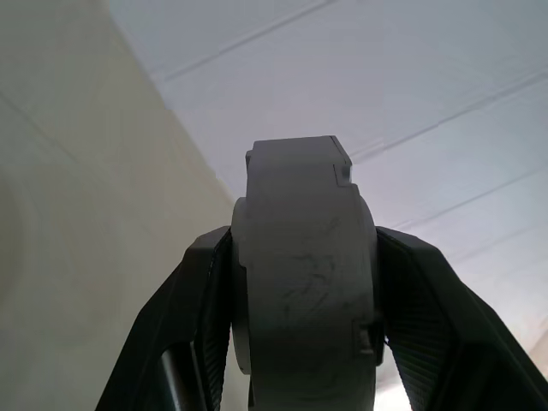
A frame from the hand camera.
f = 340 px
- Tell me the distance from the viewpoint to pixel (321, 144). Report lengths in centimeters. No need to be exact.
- 11 centimeters
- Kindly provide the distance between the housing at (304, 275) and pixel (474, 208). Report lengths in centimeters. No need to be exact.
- 95 centimeters
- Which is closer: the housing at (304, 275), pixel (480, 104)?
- The housing at (304, 275)
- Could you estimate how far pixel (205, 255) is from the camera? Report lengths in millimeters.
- 78 millimeters
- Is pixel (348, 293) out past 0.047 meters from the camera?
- Yes
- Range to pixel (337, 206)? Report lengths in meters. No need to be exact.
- 0.08 meters
